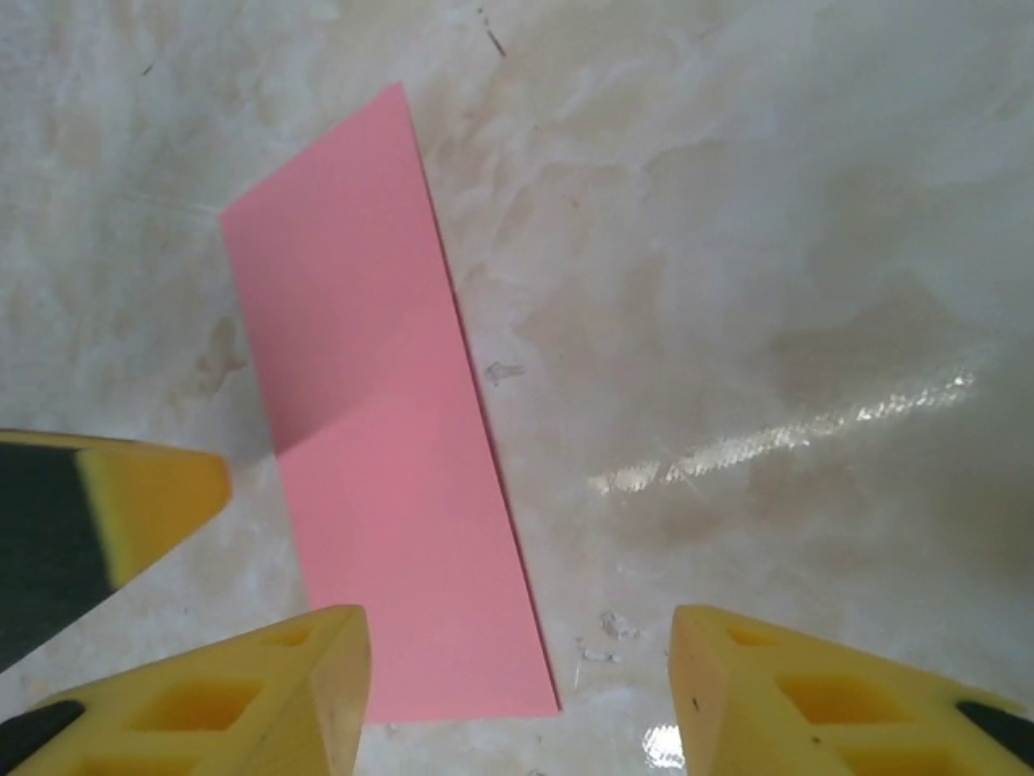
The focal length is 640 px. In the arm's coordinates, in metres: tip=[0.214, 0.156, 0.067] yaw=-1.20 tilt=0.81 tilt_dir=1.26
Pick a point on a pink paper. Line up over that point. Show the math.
Pink paper: pixel (404, 534)
Going straight down, the gripper lands at: (693, 557)
Error right in the image ≈ -0.097 m
Error up in the image ≈ -0.006 m (measured in the arm's xy plane; from this camera angle, the point appears above the landing spot)
Image right, in the arm's axes = (cos(yaw), sin(yaw)) = (cos(-1.20), sin(-1.20)) = (0.362, -0.932)
Image up, in the arm's axes = (-sin(yaw), cos(yaw)) = (0.932, 0.362)
Move = error right × image right + error up × image up = -0.097 × (0.362, -0.932) + (-0.006) × (0.932, 0.362) = (-0.041, 0.088) m
Goal = tip + move = (0.214, 0.156) + (-0.041, 0.088) = (0.173, 0.244) m
Length of the move = √((-0.041)² + 0.088²) = 0.097 m
Lined up already (within 0.02 m)? 0.097 ≥ 0.02, so no
